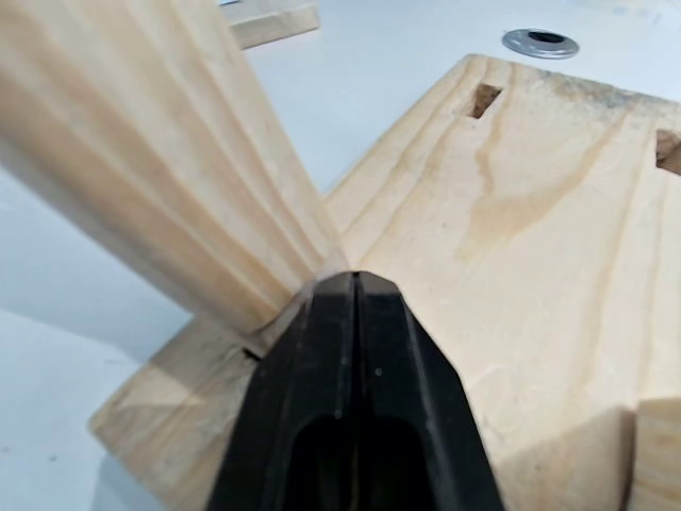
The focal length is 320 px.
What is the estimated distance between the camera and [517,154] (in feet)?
0.46

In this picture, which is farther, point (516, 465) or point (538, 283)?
point (538, 283)

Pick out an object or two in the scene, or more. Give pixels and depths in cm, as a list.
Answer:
- seat board (552,235): 11.4 cm

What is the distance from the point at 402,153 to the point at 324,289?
94 mm

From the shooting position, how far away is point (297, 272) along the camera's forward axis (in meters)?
0.08

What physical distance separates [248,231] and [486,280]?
0.252ft

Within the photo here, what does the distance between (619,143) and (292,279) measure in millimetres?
156

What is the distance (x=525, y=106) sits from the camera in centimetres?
16.0

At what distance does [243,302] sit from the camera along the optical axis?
7.3 centimetres

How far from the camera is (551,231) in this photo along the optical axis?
11.5 centimetres

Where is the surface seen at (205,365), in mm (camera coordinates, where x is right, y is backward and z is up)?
(-38, -90, -26)

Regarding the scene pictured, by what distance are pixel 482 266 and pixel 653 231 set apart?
0.205 feet

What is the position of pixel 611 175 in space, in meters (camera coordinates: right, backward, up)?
(0.106, -0.129, 0.039)

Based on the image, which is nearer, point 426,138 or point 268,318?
point 268,318

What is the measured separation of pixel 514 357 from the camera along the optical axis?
3.55 inches

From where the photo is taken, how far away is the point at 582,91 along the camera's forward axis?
0.542 ft

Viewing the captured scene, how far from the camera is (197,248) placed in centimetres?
6.3

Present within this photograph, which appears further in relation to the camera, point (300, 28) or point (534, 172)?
point (300, 28)
